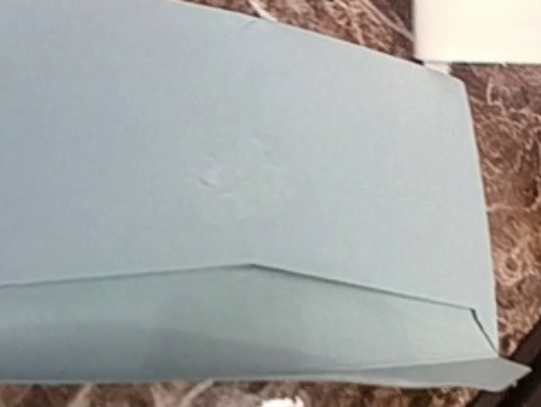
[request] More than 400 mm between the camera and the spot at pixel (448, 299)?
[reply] no
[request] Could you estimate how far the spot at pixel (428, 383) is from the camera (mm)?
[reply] 186 mm
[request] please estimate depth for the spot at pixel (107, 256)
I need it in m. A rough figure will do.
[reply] 0.14 m
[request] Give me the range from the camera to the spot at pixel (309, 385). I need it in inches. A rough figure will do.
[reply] 6 in
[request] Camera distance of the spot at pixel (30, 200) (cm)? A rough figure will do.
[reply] 14 cm
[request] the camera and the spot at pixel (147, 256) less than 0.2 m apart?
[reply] yes
